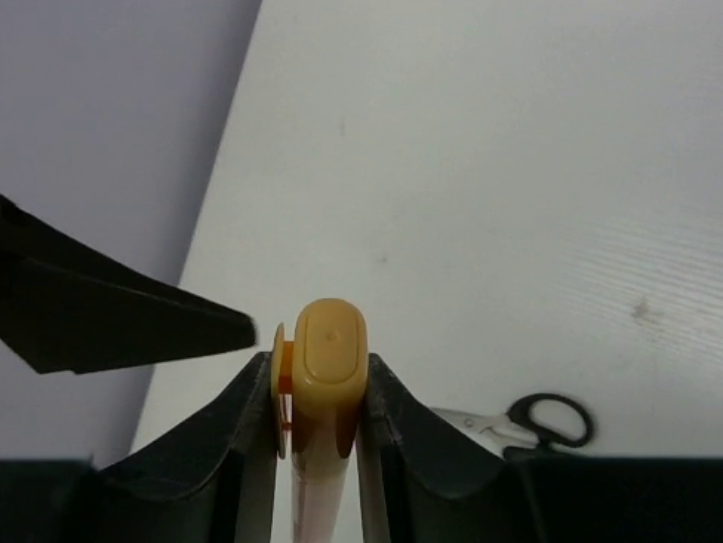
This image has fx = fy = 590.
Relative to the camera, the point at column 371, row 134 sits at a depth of 19.2 in.
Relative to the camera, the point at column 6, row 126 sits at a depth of 20.6 in.
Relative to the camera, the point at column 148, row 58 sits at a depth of 23.5 in.
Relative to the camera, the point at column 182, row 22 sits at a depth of 24.0 in.
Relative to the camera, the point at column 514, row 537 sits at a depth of 1.5 in.
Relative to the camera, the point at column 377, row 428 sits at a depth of 3.8 in.
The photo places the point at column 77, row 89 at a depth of 22.0 in.
